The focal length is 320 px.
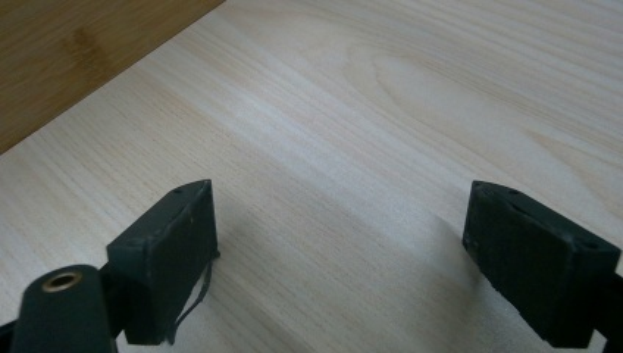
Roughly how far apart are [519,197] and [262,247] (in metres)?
0.074

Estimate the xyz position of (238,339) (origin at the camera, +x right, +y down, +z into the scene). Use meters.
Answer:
(-0.021, 0.047, 0.092)

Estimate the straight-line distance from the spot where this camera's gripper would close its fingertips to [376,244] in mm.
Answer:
22

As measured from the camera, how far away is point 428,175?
0.378 feet

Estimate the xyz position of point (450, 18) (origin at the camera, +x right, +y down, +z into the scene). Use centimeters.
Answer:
(6.9, -7.9, 15.8)

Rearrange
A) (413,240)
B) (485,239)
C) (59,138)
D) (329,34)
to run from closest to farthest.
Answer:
(485,239), (413,240), (59,138), (329,34)

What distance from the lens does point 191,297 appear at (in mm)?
97

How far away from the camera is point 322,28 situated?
0.157 metres

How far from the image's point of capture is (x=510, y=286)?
73mm

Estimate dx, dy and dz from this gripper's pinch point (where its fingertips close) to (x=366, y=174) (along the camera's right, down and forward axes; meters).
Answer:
(0.011, -0.007, 0.004)

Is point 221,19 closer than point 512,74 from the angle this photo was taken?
No

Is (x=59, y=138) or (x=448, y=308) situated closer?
(x=448, y=308)

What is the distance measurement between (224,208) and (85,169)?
2.31 inches

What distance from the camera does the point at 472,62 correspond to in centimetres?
14.2

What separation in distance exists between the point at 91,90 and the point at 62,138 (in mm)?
27

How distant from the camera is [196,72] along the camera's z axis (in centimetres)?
14.5

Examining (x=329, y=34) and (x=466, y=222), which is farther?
(x=329, y=34)

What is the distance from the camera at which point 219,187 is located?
0.116 m

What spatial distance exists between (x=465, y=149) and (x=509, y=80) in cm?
4.4

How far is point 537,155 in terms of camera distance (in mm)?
117

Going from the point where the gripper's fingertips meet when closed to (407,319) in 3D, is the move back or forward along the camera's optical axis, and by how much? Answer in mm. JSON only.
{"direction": "back", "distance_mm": 20}

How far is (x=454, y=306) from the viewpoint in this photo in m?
0.094

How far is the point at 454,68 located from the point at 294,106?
0.073 metres

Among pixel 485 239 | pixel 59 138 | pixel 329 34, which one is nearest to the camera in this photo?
pixel 485 239

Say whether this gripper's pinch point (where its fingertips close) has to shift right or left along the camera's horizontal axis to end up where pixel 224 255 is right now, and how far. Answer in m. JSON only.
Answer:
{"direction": "left", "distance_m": 0.037}

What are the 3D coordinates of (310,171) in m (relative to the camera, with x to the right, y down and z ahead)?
(0.000, -0.002, 0.118)

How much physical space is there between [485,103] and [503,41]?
41mm
